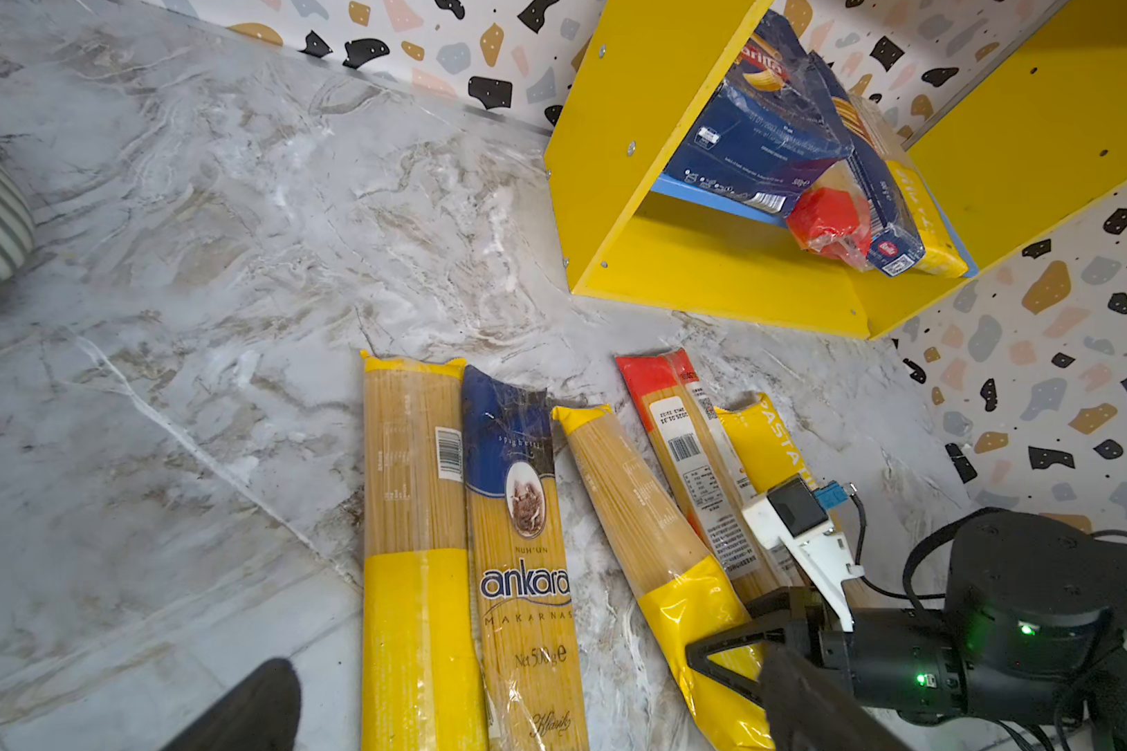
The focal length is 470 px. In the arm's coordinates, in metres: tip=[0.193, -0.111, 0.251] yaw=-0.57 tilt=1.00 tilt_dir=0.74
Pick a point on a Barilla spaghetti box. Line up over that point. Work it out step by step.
Barilla spaghetti box: at (766, 140)
Where the gripper would land: (390, 688)
Error right in the picture: about 0.211 m
Error up in the picture: about 0.342 m
Picture right, in the arm's axes = (cos(yaw), sin(yaw)) = (cos(-0.57), sin(-0.57)) = (0.842, -0.540)
Picture up, in the arm's axes = (-sin(yaw), cos(yaw)) = (0.540, 0.842)
Move = error right * picture right + error up * picture up = 0.211 * (0.842, -0.540) + 0.342 * (0.540, 0.842) = (0.362, 0.174) m
New position = tip + move = (0.193, -0.111) + (0.362, 0.174) = (0.555, 0.063) m
Distance to move = sqrt(0.362^2 + 0.174^2) = 0.402 m
Lined up before moving (within 0.02 m)? 0.402 >= 0.02, so no
